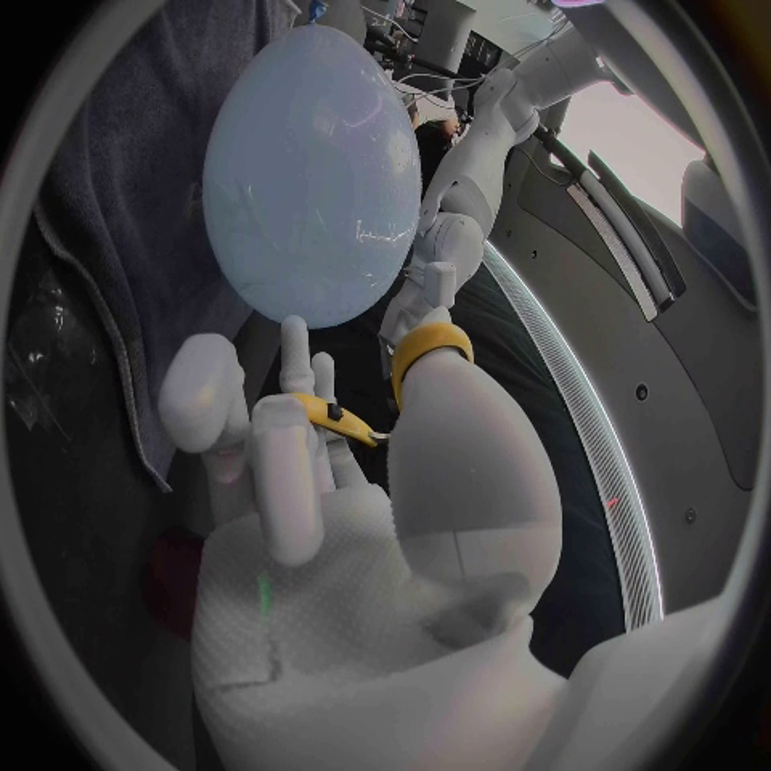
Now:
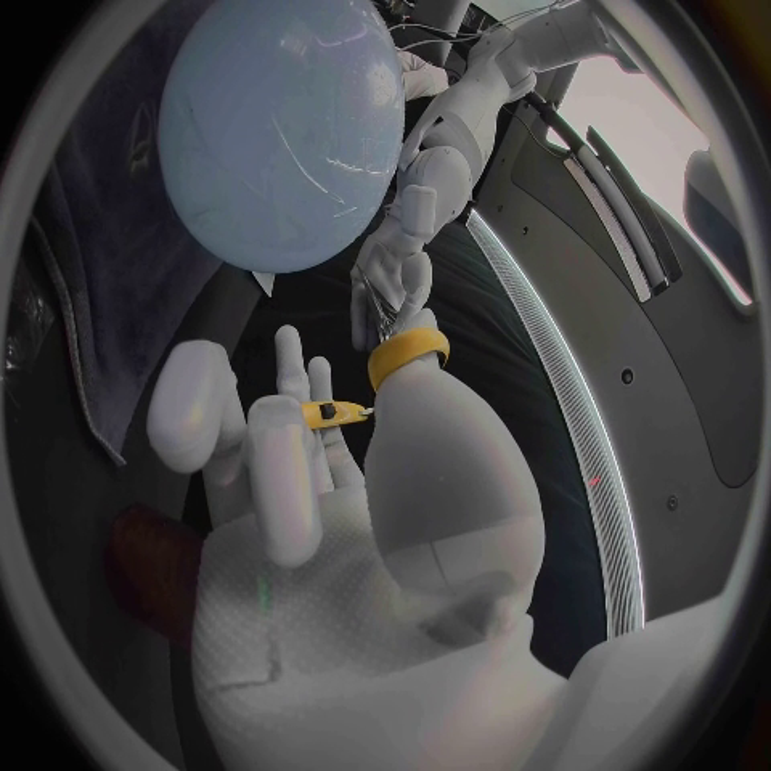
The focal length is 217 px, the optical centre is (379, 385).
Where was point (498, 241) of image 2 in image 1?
[509, 267]
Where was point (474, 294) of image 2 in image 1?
[488, 322]
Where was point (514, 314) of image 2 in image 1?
[528, 338]
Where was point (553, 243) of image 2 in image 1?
[563, 264]
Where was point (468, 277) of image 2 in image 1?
[481, 305]
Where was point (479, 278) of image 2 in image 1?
[492, 306]
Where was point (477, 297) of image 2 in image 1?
[491, 325]
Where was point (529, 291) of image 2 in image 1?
[541, 315]
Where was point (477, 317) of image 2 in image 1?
[492, 345]
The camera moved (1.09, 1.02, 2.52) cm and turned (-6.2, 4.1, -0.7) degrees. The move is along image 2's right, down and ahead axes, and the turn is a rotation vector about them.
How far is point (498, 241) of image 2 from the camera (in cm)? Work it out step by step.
Same point in image 1: (509, 267)
Lens distortion: too large to triangulate
Depth by eye ≈ 176.7 cm
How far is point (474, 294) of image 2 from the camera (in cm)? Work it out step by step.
Same point in image 1: (488, 322)
Lens distortion: too large to triangulate
Depth by eye ≈ 139.4 cm
